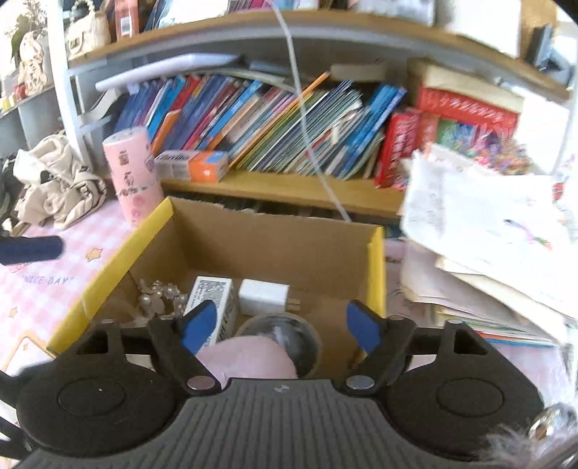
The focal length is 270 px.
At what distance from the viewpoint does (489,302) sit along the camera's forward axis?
0.761 feet

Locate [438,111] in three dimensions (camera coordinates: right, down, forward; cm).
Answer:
(26.6, -21.6, 35.6)

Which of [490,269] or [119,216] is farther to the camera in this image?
[119,216]

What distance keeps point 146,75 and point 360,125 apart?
0.360 m

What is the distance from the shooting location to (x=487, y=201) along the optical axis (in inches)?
11.23

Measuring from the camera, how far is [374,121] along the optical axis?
0.396 meters

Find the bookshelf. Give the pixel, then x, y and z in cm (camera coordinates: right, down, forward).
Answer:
(289,188), at (1.9, -9.1, 45.9)

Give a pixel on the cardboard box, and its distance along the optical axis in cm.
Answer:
(275, 245), 29.6 cm

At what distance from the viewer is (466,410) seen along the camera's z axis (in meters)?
0.039

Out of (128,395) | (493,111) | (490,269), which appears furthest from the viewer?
(493,111)

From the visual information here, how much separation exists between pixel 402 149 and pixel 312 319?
31.7 centimetres

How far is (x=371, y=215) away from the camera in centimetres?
42.8

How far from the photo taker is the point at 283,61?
44.9cm

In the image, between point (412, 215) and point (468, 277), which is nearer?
point (468, 277)

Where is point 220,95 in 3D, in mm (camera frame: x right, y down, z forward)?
(-103, -257, 420)

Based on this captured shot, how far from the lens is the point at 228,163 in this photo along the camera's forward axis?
49.8 centimetres

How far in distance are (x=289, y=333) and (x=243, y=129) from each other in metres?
0.363

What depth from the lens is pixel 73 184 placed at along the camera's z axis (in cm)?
46.3

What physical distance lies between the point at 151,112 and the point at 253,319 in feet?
1.520
